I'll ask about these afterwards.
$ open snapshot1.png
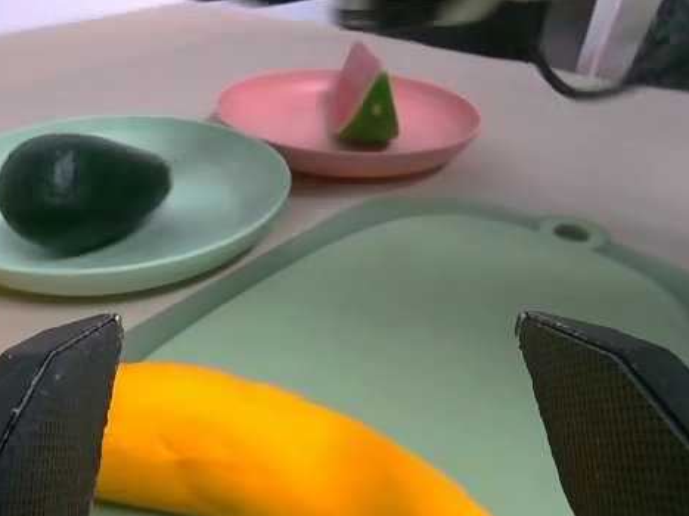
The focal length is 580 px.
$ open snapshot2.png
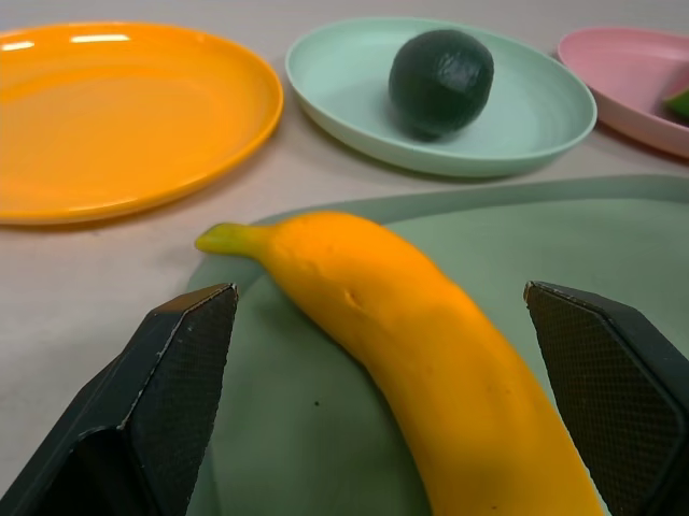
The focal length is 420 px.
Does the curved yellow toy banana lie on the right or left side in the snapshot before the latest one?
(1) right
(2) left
2
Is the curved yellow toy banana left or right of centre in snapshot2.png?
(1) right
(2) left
1
